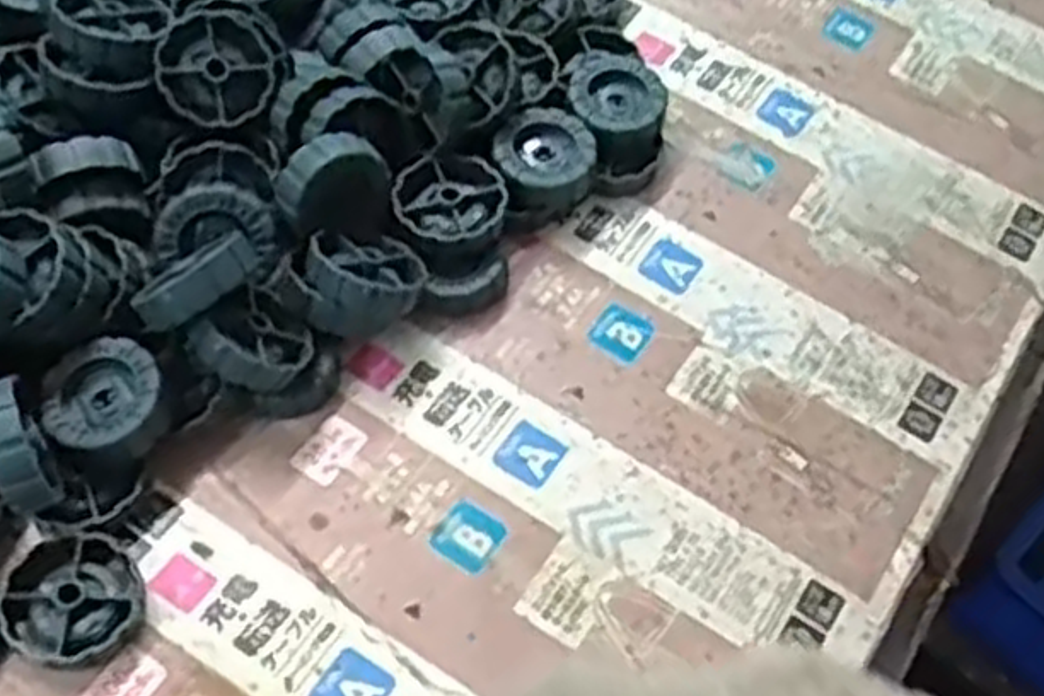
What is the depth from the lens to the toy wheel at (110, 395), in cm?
36.8
